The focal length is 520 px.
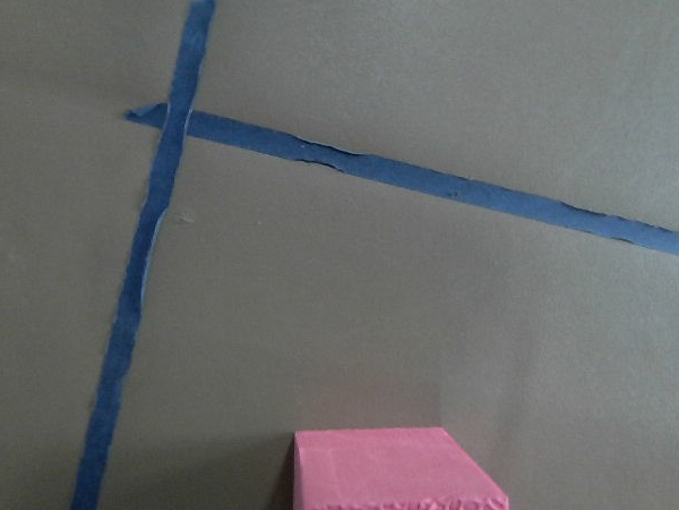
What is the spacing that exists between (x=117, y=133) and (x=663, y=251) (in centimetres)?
23.1

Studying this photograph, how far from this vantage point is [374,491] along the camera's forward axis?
158 mm

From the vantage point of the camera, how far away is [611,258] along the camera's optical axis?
8.79 inches

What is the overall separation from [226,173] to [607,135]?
160mm

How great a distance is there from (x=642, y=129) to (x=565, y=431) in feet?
0.437

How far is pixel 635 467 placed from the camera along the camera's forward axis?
0.226m

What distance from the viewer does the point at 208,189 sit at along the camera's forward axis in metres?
0.204

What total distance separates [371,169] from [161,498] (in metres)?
0.153

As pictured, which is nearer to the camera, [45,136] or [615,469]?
[45,136]

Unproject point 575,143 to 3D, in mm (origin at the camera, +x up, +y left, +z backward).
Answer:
(47, -100, -221)

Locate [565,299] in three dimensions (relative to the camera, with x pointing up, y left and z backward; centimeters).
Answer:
(-1.9, -9.6, -22.1)

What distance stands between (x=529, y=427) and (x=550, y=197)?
97mm

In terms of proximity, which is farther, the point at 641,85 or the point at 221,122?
the point at 641,85

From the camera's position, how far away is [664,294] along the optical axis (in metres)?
0.226

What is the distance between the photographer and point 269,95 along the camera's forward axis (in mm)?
206

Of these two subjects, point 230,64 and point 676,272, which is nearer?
point 230,64

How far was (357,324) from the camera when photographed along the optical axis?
0.211 metres

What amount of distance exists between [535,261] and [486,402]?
63mm

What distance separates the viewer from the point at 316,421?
210 mm

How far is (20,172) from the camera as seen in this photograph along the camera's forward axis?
0.196 m

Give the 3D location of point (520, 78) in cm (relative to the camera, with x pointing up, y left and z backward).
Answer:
(7.3, -7.5, -21.8)
